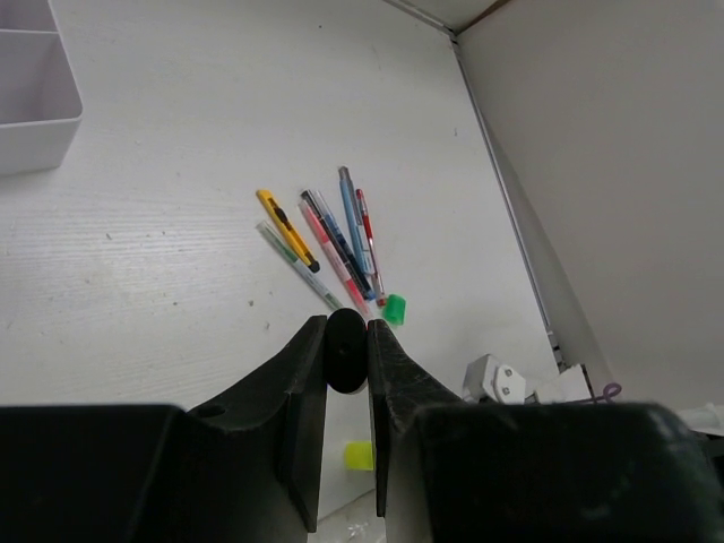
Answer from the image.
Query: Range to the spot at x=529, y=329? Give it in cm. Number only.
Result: 76.6
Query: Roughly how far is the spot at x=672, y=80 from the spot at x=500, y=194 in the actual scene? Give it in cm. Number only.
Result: 32.3
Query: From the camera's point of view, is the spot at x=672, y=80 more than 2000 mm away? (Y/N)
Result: N
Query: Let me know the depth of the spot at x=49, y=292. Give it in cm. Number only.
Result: 31.2
